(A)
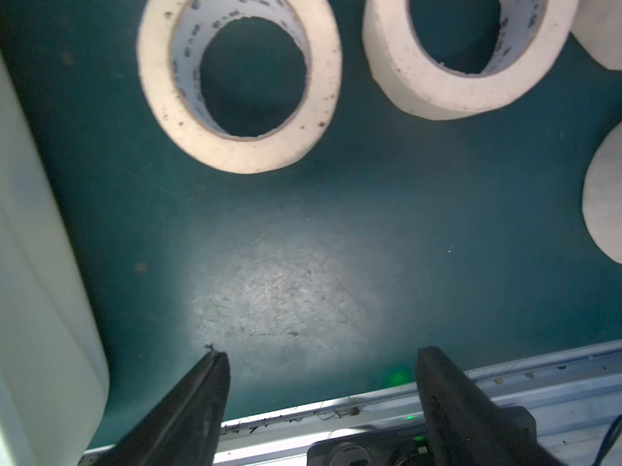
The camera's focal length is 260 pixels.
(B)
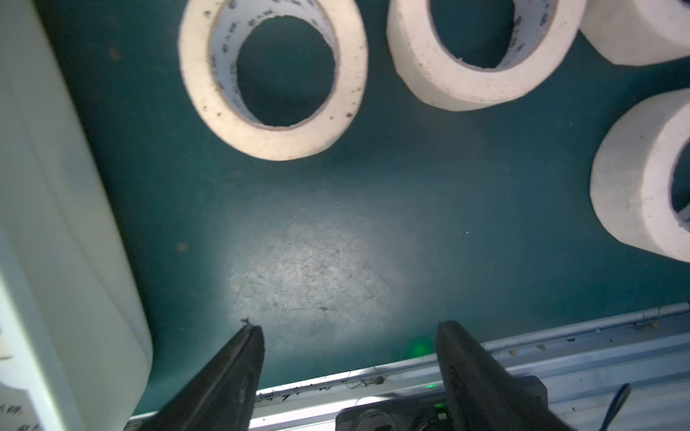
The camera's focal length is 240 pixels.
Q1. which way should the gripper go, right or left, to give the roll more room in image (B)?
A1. right

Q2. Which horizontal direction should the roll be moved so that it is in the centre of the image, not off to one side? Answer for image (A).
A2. right

